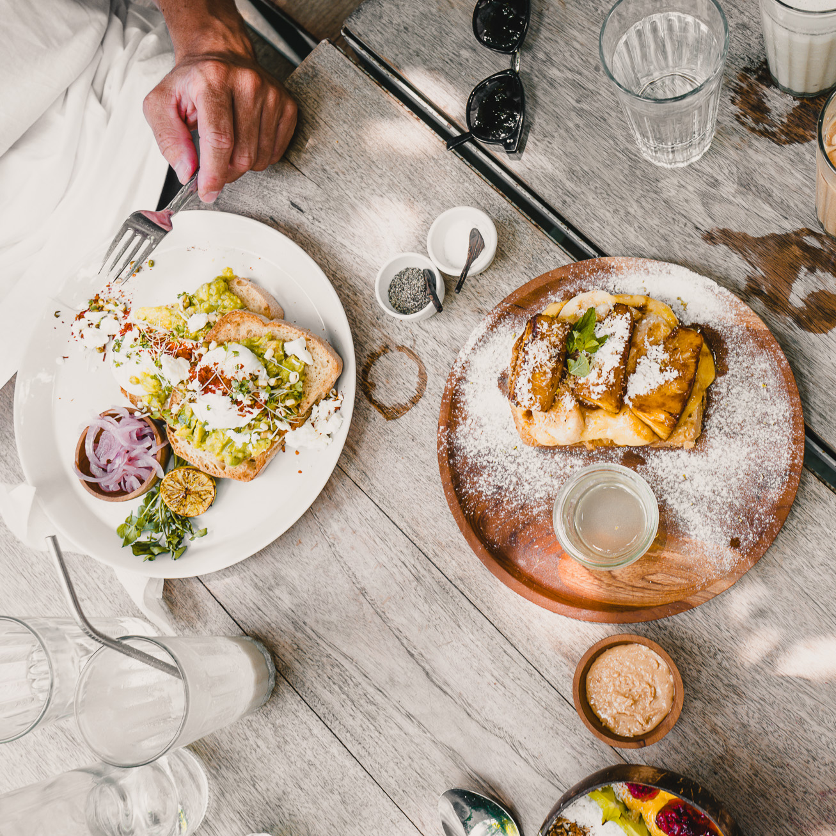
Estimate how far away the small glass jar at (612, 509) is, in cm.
92.3
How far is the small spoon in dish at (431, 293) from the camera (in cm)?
96.9
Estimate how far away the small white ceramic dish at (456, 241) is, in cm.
97.9
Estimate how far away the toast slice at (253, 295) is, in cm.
98.8
